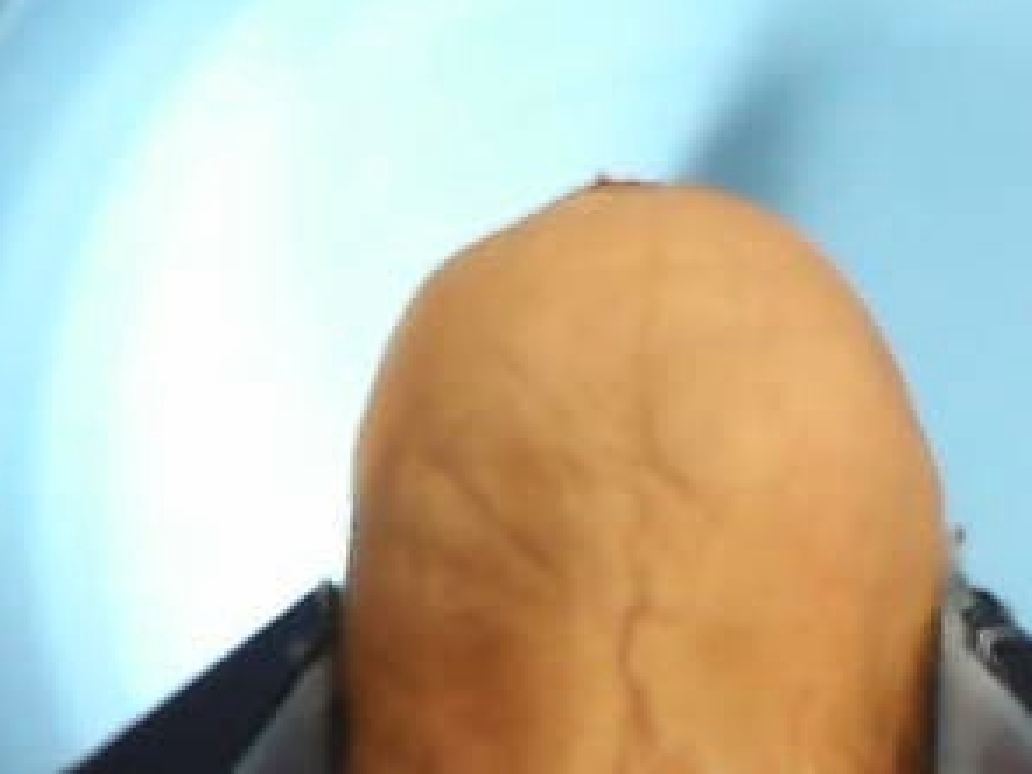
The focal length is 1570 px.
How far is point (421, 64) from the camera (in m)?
0.186
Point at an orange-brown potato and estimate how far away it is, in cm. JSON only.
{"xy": [638, 632], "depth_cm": 10.6}
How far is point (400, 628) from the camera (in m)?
0.112
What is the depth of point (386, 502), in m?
0.116
